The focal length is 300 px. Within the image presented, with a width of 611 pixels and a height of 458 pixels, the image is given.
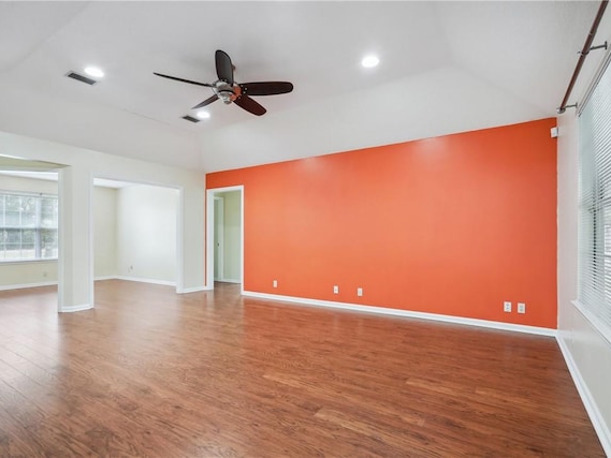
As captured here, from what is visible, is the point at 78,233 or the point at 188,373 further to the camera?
the point at 78,233

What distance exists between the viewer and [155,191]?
7.84 metres

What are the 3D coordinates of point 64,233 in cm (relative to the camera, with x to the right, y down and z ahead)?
(-379, 7, 480)

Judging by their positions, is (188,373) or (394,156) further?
(394,156)

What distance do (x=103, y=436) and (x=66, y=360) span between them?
154 centimetres

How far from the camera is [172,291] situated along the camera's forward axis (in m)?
6.67

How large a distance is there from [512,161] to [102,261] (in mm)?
9520

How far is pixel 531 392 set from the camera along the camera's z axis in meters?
2.29

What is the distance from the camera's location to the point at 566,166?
3.05 m

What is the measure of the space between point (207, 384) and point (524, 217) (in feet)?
12.9

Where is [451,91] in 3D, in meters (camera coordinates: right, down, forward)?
(1.73, -1.62, 3.56)

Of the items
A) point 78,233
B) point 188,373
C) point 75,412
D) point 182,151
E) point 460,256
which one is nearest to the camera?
point 75,412

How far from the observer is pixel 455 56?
2995 millimetres

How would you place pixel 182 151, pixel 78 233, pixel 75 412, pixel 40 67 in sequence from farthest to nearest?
pixel 182 151
pixel 78 233
pixel 40 67
pixel 75 412

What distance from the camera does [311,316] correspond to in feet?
14.7

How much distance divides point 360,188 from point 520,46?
276 centimetres

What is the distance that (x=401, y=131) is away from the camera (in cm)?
429

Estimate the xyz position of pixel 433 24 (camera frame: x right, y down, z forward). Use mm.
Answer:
(1075, -1722, 2537)

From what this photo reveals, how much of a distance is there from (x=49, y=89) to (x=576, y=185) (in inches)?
226

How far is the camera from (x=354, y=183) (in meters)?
4.92

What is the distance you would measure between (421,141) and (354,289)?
247cm

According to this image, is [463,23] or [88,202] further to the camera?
[88,202]

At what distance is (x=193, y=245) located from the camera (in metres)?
6.55
